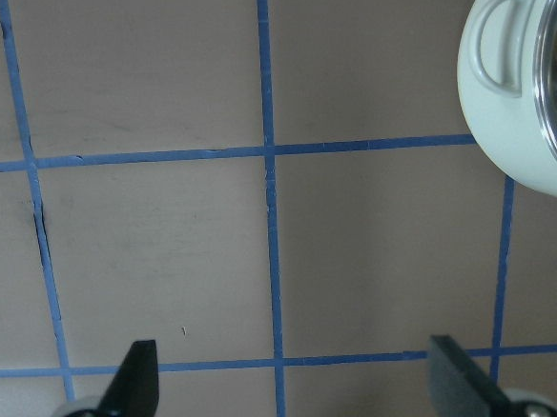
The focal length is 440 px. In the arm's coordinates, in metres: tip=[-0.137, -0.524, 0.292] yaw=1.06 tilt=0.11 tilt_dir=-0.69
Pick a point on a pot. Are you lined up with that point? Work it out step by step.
Pot: pixel (510, 84)
Spot straight below the gripper: (272, 185)
Error right in the picture: about 0.171 m
Error up in the picture: about 0.096 m
Picture right, in the arm's axes = (cos(yaw), sin(yaw)) = (cos(1.06), sin(1.06)) = (0.489, 0.872)
Picture up, in the arm's axes = (-sin(yaw), cos(yaw)) = (-0.872, 0.489)
Move = error right * picture right + error up * picture up = 0.171 * (0.489, 0.872) + 0.096 * (-0.872, 0.489) = (0.000, 0.196) m
New position = tip + move = (-0.137, -0.524) + (0.000, 0.196) = (-0.137, -0.328) m
Length of the move = sqrt(0.000^2 + 0.196^2) = 0.196 m
Lined up (within 0.02 m)? 0.196 >= 0.02, so no
